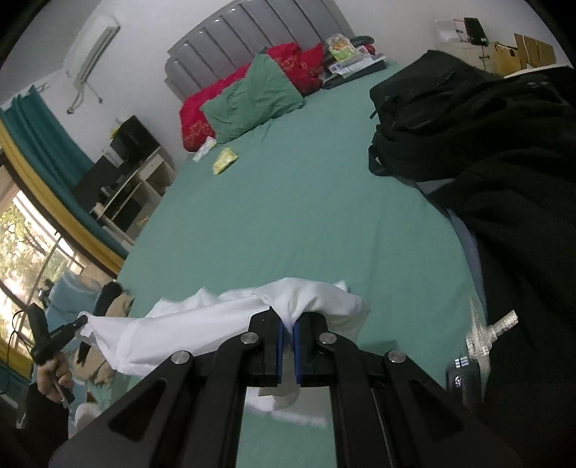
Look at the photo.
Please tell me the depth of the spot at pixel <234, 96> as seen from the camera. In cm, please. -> Somewhere near 99.0 cm.
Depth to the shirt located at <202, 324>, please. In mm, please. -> Close to 118 mm.
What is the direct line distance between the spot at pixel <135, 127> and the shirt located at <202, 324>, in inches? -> Close to 87.5 in.
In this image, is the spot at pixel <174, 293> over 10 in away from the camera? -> yes
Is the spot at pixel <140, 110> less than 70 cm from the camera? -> no
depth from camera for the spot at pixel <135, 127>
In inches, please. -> It's roughly 59.3 in from the lens.
